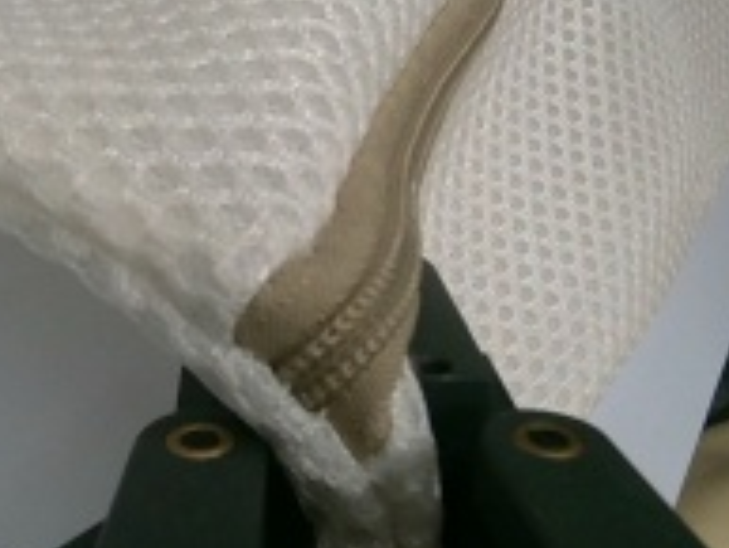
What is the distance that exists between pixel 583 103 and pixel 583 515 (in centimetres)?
12.2

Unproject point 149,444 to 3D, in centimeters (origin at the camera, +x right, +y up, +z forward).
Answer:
(-1.9, -1.5, 7.1)

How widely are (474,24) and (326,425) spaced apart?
10.1 cm

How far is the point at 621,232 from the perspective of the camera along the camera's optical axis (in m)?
0.165

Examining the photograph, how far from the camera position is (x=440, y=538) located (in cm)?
8.0

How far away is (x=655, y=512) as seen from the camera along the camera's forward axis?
0.065m

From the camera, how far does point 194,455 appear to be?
0.070m

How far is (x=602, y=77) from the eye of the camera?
0.576 ft

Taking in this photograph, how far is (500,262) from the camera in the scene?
13.6cm

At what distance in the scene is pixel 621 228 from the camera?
165 millimetres

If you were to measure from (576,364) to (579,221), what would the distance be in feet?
0.105

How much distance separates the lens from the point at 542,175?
0.155 m

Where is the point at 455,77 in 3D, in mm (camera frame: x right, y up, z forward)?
(15, 35, 148)

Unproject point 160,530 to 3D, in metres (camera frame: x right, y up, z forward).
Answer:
(-0.015, -0.019, 0.061)

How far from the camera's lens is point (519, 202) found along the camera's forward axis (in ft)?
0.482
